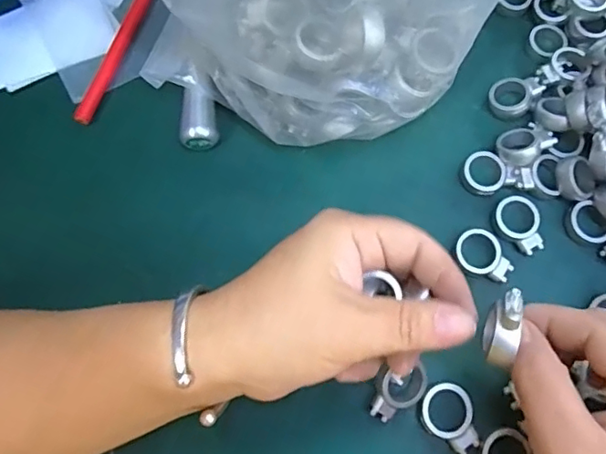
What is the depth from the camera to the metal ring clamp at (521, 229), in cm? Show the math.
Edge pixels: (521, 195), (521, 253)
True size parallel to the image plane: about 3.3 cm
Apparent size = 253 - 195 = 58 px
Focal length: about 540 px
Distance from the camera = focal length * true size / apparent size = 540 * 3.3 / 58 = 30.7 cm
